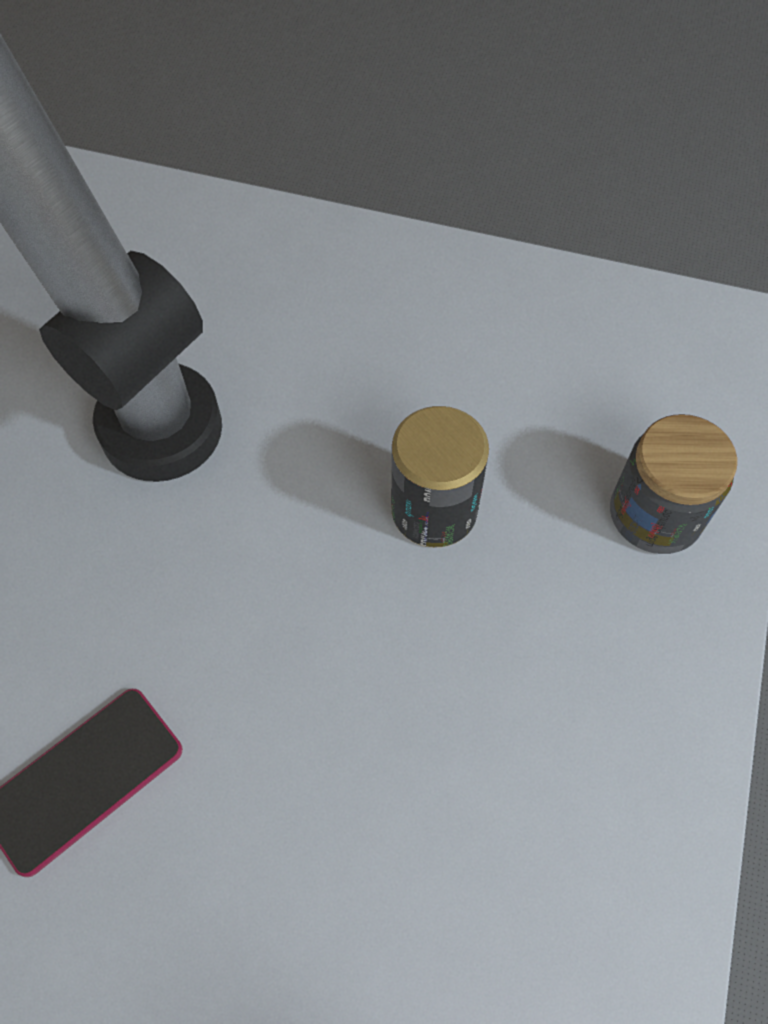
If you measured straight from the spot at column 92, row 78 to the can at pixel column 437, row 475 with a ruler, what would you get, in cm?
197.8 cm
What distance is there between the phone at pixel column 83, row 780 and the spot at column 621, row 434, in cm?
53.1 cm
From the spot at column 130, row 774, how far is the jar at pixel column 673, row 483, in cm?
45.9 cm
